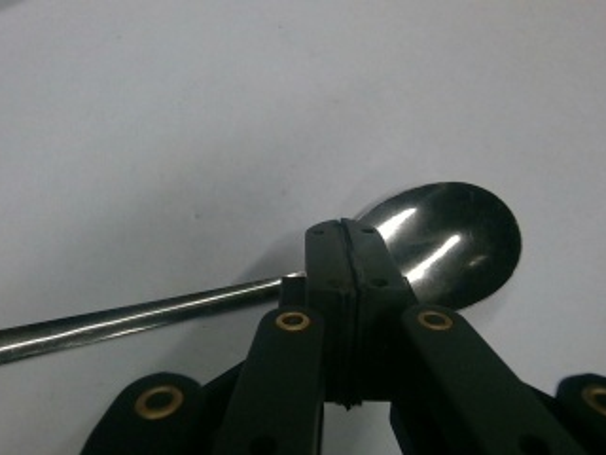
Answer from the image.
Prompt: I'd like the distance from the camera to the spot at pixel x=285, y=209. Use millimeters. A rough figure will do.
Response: It's roughly 127 mm from the lens.

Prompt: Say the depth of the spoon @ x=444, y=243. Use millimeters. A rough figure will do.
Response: 105 mm or so.

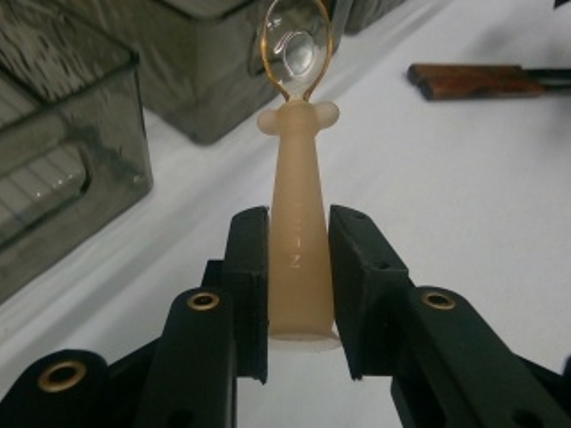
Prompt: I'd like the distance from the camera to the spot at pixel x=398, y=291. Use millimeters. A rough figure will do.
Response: It's roughly 72 mm from the lens.

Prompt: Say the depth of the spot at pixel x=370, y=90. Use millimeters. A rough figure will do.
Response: 282 mm or so.

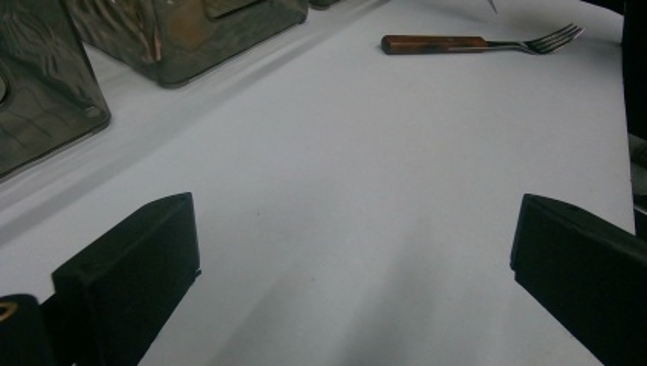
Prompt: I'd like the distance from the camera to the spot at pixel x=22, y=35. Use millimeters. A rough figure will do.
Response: It's roughly 125 mm from the lens.

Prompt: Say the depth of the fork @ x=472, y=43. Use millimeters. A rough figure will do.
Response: 287 mm or so.

